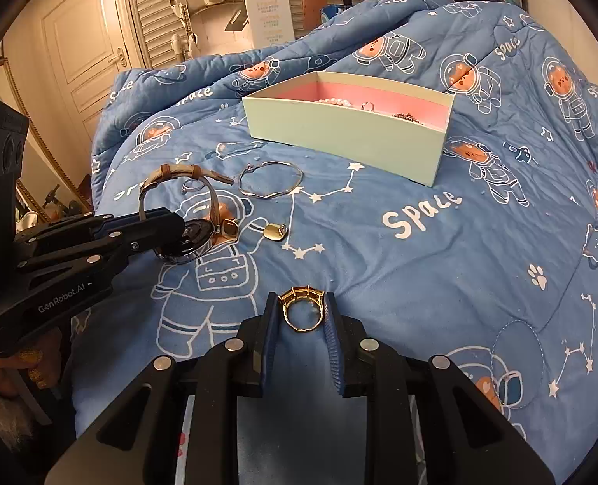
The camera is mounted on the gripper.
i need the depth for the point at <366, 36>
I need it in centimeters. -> 28.6
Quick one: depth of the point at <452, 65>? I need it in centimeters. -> 21.7
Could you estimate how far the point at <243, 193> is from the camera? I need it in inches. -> 7.1
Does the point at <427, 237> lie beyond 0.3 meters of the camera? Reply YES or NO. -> NO
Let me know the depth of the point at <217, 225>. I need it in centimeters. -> 15.2
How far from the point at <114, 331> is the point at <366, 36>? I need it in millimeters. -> 504
